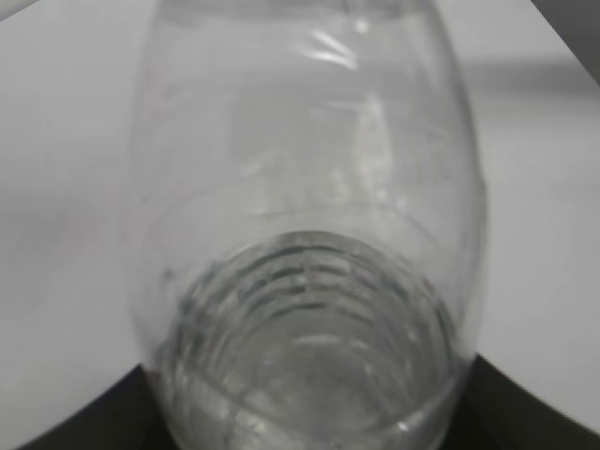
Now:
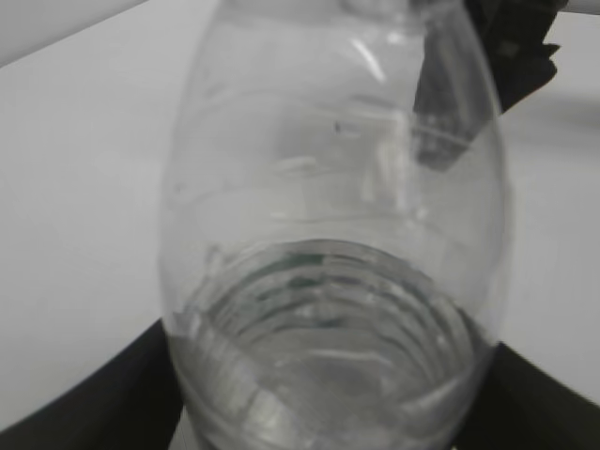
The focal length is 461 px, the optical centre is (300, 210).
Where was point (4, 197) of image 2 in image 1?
out of view
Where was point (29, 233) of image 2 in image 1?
out of view
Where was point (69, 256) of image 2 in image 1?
out of view
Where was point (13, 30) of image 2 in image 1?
out of view
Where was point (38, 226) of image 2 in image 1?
out of view
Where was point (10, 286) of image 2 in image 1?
out of view
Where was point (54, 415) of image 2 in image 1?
on the gripper
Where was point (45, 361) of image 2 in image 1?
out of view
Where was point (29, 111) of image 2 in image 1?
out of view
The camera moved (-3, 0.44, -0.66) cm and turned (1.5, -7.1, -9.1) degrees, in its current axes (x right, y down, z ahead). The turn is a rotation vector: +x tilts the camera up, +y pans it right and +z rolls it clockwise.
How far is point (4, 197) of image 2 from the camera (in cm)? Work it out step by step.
In image 1: out of view, so can't triangulate
Depth by eye ≈ 23.6 cm
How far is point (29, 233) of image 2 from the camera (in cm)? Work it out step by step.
In image 1: out of view, so can't triangulate
Depth by eye ≈ 21.5 cm
